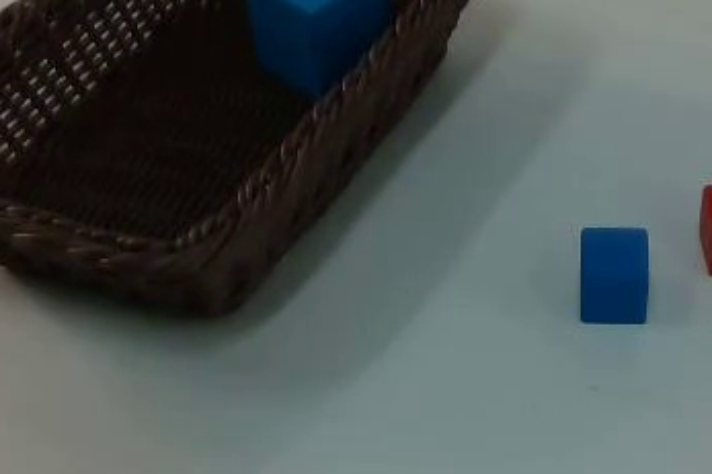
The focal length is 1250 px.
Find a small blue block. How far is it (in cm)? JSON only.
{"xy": [614, 253], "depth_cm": 52.4}
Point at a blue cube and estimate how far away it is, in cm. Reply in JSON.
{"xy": [319, 1], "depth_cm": 59.1}
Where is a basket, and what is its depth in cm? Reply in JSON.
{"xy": [107, 144], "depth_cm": 62.1}
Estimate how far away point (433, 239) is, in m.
0.580
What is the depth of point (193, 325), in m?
0.552
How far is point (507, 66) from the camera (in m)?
0.666
